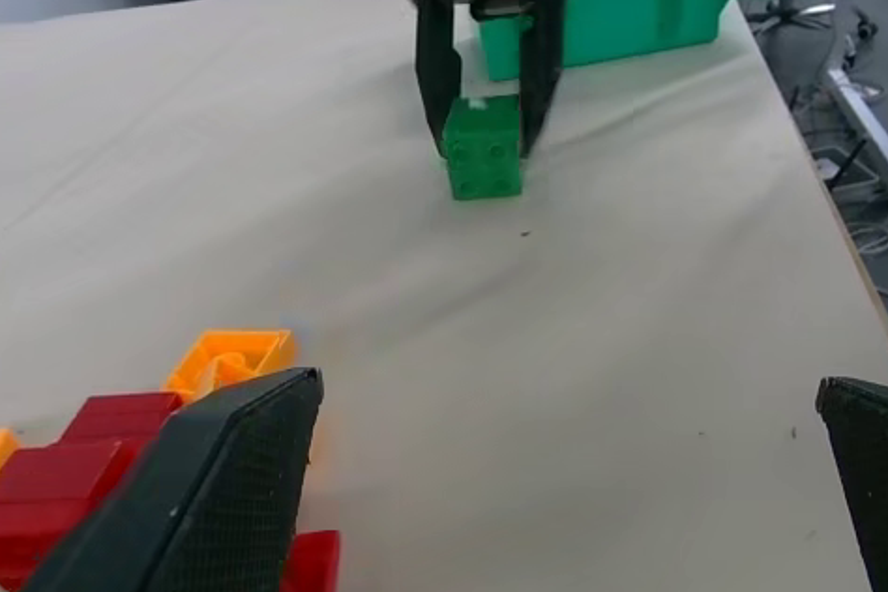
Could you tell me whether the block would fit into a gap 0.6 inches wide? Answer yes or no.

No

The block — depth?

About 13 inches from the camera.

